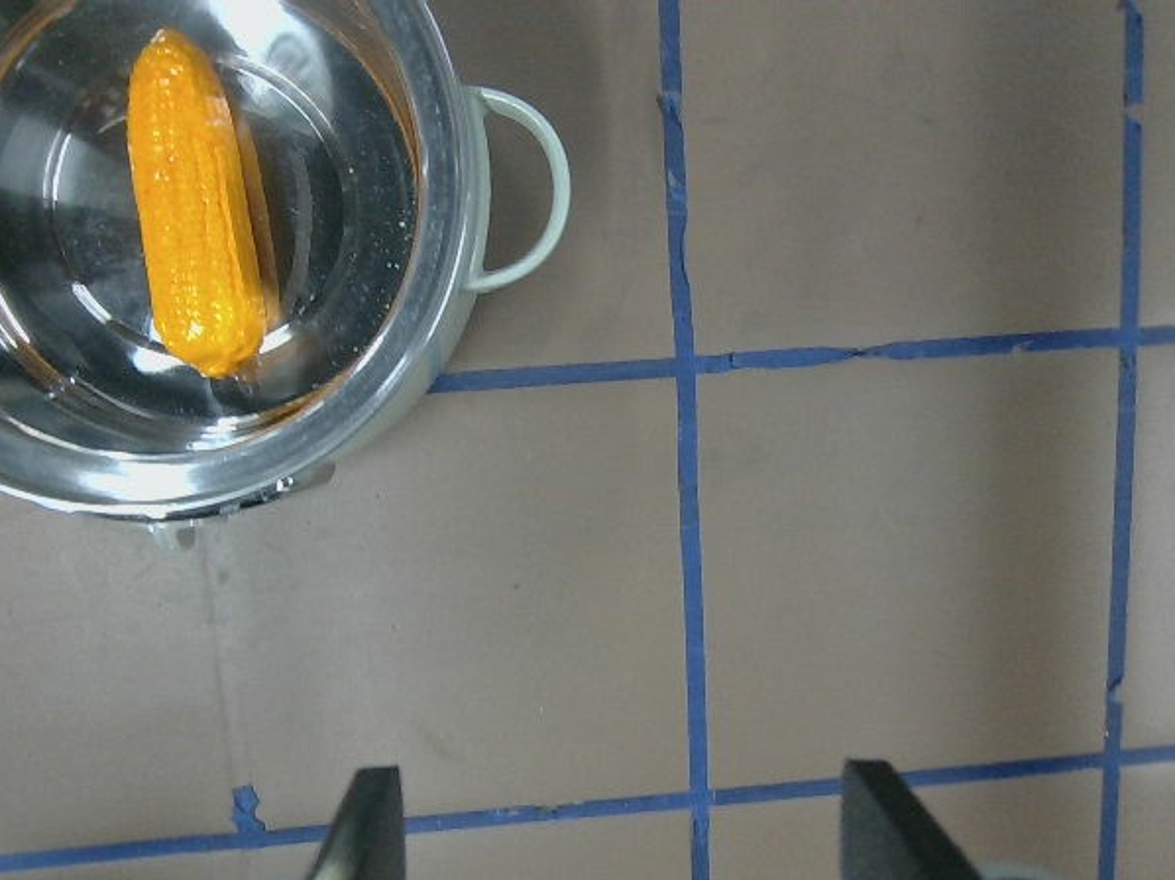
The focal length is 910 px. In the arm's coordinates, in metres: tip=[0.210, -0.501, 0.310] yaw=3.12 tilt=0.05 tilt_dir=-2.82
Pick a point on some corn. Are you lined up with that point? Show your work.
Corn: pixel (207, 299)
Going straight down, the gripper lands at: (545, 539)
Gap right in the picture ≈ -0.137 m
Gap up in the picture ≈ 0.113 m
Picture right, in the arm's axes = (cos(yaw), sin(yaw)) = (cos(3.12), sin(3.12)) = (-1.000, 0.022)
Picture up, in the arm's axes = (-sin(yaw), cos(yaw)) = (-0.022, -1.000)
Move = gap right × picture right + gap up × picture up = -0.137 × (-1.000, 0.022) + 0.113 × (-0.022, -1.000) = (0.135, -0.116) m
New position = tip + move = (0.210, -0.501) + (0.135, -0.116) = (0.345, -0.617) m
Distance to move = √(0.135² + (-0.116)²) = 0.178 m
Lined up (within 0.02 m)? 0.178 ≥ 0.02, so no
